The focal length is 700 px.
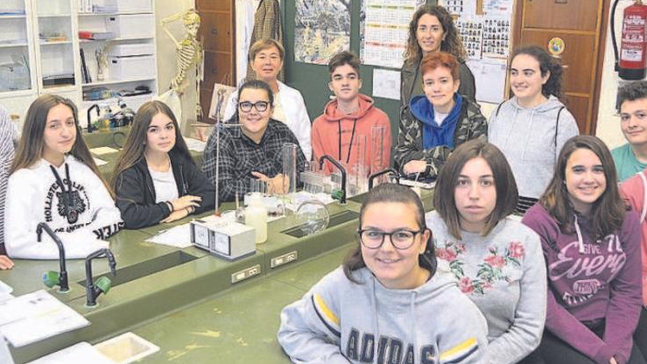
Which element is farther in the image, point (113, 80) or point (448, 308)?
point (113, 80)

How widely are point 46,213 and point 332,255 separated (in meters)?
1.08

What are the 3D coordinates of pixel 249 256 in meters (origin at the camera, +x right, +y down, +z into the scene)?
(-0.25, 0.26, 2.42)

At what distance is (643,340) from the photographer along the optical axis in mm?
2386

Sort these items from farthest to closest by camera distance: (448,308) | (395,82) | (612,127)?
(395,82), (612,127), (448,308)

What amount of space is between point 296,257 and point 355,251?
0.75 m

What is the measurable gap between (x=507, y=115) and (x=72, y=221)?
6.30ft

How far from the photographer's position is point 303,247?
2.61 metres

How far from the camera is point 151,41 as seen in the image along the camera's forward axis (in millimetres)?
6848

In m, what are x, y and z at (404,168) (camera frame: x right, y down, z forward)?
(0.38, -0.06, 3.27)

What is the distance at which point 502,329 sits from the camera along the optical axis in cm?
209

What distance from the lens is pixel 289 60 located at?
6.55 metres

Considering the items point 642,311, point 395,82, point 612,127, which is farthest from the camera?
point 395,82

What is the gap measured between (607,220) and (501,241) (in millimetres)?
425

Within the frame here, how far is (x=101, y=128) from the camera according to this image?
4.63m

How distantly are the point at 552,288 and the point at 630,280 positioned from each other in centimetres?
26

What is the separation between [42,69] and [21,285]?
4489mm

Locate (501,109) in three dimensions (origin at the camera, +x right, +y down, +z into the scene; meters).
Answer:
(0.82, -0.33, 3.24)

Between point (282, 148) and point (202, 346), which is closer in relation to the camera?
point (202, 346)

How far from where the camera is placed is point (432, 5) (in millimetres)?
3753

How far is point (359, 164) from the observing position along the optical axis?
10.7 feet

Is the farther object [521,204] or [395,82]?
[395,82]

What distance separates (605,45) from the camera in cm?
456
